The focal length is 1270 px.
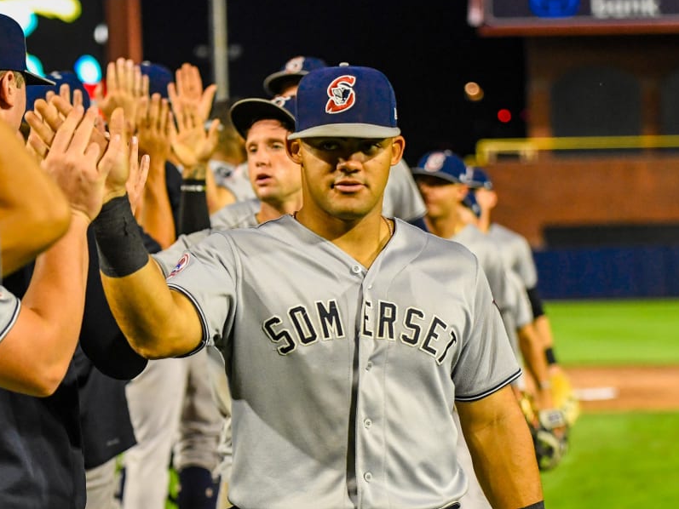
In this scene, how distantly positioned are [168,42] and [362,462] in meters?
62.2

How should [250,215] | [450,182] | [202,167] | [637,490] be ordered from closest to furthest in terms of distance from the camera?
[202,167]
[250,215]
[450,182]
[637,490]

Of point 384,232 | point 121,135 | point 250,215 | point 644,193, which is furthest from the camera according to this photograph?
point 644,193

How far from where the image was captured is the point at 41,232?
6.66 ft

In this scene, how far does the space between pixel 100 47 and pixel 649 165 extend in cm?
2367

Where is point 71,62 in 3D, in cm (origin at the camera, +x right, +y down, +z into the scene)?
(-271, -195, 1290)

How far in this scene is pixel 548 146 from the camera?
3493cm

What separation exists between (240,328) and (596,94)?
1334 inches

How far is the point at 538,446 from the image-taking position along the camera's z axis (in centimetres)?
638

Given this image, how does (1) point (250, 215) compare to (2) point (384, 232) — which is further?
(1) point (250, 215)

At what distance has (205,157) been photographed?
4505mm

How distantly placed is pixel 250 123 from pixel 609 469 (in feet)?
20.1

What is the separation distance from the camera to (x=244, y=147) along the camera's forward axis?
21.5 feet

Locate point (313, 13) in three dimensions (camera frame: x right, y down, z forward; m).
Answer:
(-1.28, -12.11, 63.84)

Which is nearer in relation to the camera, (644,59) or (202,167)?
(202,167)

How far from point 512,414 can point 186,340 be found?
37.7 inches

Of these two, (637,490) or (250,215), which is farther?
(637,490)

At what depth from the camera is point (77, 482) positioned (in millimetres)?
3063

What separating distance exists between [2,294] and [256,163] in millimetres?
2493

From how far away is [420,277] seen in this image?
3311 mm

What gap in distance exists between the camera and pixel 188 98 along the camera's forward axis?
4240 mm

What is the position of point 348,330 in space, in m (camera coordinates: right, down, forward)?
(0.02, 0.19, 3.21)

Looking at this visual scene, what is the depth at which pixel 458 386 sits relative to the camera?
340cm
